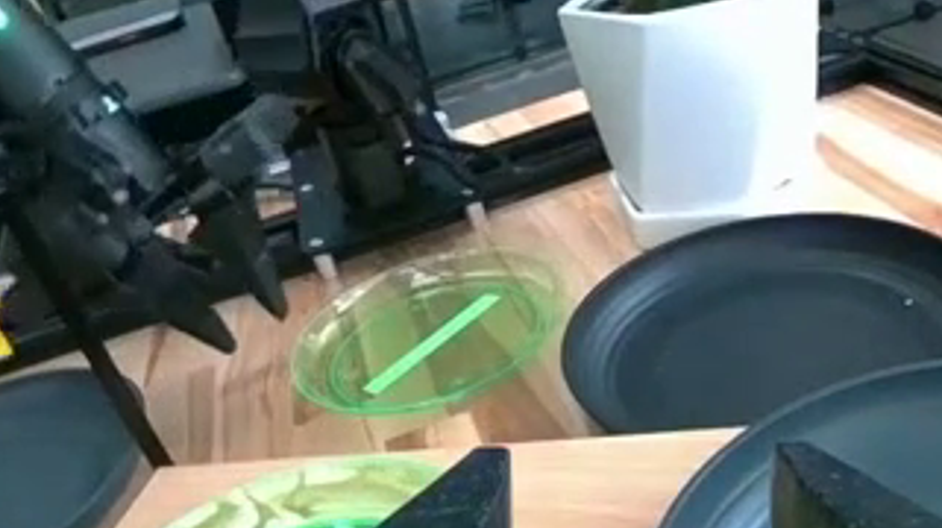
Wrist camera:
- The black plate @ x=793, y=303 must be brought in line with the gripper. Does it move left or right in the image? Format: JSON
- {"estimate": "left"}
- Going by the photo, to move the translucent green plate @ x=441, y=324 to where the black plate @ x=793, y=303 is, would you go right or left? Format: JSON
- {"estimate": "right"}
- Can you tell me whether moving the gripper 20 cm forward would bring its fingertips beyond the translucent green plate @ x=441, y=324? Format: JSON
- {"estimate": false}
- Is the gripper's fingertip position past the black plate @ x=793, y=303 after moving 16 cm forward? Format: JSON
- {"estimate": false}
